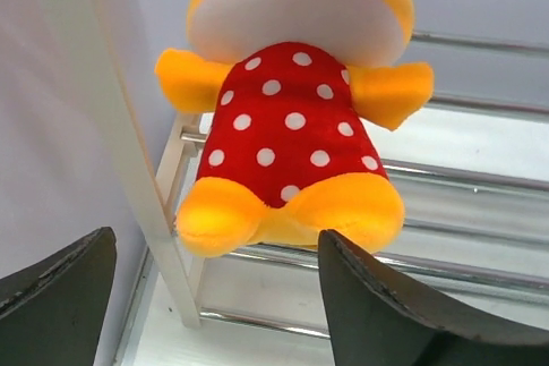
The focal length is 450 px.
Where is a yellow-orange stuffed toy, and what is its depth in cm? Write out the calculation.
Pixel: (299, 28)
Edges: (171, 102), (430, 93)
Apparent size = √((430 - 171)² + (102 - 93)²) = 259 px
Physical size ≈ 12.7 cm
Depth = focal length × physical size / apparent size = 450 × 12.7 / 259 = 22.1 cm
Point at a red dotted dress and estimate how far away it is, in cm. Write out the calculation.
Pixel: (286, 133)
Edges: (205, 146), (351, 105)
Apparent size = √((351 - 205)² + (146 - 105)²) = 152 px
Physical size ≈ 6.8 cm
Depth = focal length × physical size / apparent size = 450 × 6.8 / 152 = 20.1 cm
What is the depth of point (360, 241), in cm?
17.1
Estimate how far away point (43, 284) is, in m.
0.095
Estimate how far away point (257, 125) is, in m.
0.192
